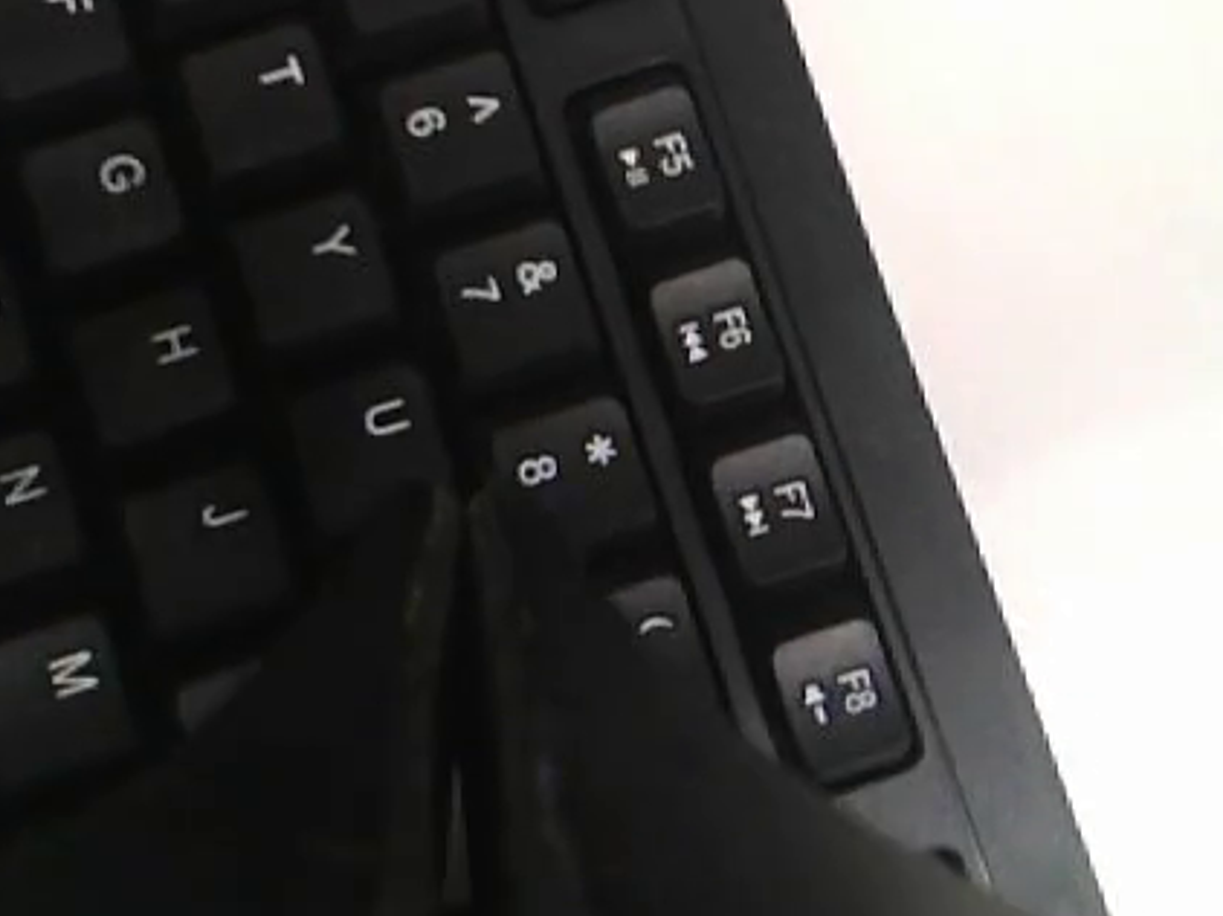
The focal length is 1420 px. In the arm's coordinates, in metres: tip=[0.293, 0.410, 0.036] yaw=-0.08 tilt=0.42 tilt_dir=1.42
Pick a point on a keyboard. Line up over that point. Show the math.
Keyboard: at (172, 117)
Where the gripper would land: (446, 608)
Error right in the image ≈ -0.030 m
Error up in the image ≈ 0.051 m
Image right, in the arm's axes = (cos(yaw), sin(yaw)) = (cos(-0.08), sin(-0.08)) = (0.997, -0.080)
Image up, in the arm's axes = (-sin(yaw), cos(yaw)) = (0.080, 0.997)
Move = error right · image right + error up · image up = -0.030 · (0.997, -0.080) + 0.051 · (0.080, 0.997) = (-0.026, 0.053) m
Target = tip + move = (0.293, 0.410) + (-0.026, 0.053) = (0.267, 0.463) m
Length of the move = √((-0.026)² + 0.053²) = 0.059 m
Lined up before the move (within 0.02 m)? 0.059 ≥ 0.02, so no
